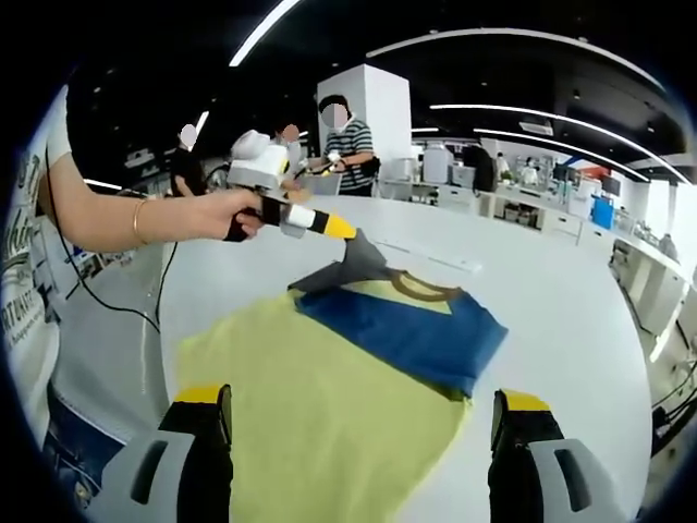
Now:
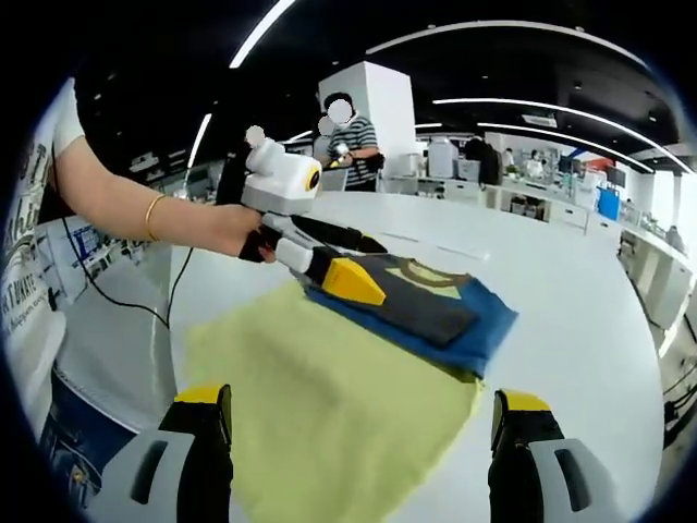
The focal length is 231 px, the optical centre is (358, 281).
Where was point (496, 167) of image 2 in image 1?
[490, 173]
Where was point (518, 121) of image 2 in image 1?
[515, 128]
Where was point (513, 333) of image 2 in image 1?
[502, 351]
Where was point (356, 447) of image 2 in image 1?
[346, 463]
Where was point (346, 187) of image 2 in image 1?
[340, 192]
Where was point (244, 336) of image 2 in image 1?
[235, 348]
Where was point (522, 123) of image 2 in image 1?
[518, 130]
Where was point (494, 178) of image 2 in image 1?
[489, 184]
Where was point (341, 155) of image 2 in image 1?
[333, 161]
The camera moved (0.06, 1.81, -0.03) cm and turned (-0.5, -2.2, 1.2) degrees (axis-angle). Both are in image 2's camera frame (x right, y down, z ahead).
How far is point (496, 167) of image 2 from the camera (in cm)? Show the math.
Match in image 1: (490, 173)
Lens distortion: too large to triangulate
Estimated depth ≈ 174.5 cm
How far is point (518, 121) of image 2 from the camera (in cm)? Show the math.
Match in image 1: (515, 128)
Lens distortion: too large to triangulate
Estimated depth ≈ 339.1 cm
